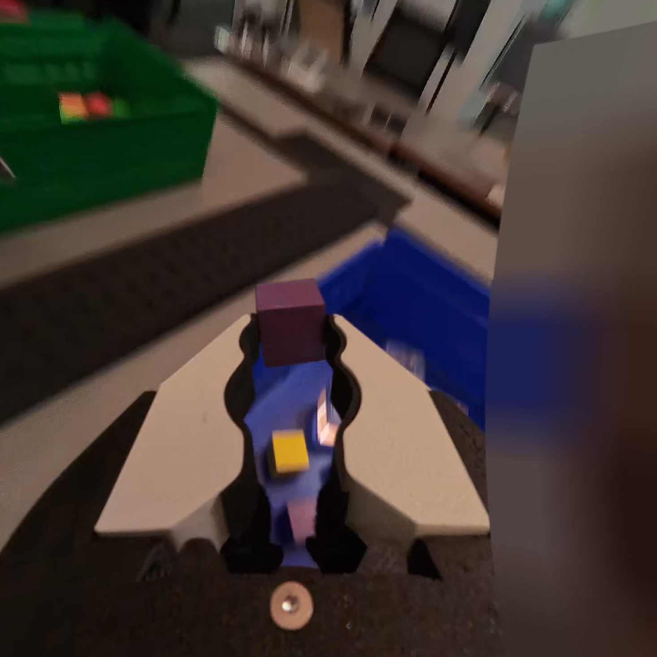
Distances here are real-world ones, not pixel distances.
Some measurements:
### How far do you reckon the point at x=403, y=22 is from the point at x=117, y=243? Answer in a sentence.
The distance is about 297.1 cm.

### How far off is the point at x=327, y=30 from the point at x=129, y=361? Answer in a sentence.
That's roughly 216.1 cm.

### I want to know how far the point at x=228, y=451 is from the point at x=437, y=466. Tell me briefly.
4.4 cm or so.

### Tell me the distance from the viewpoint to the point at x=228, y=451. Tell me briefly.
Maybe 7.4 cm.

### Estimate depth: the point at x=403, y=22. Tell me briefly.
Approximately 256.4 cm.

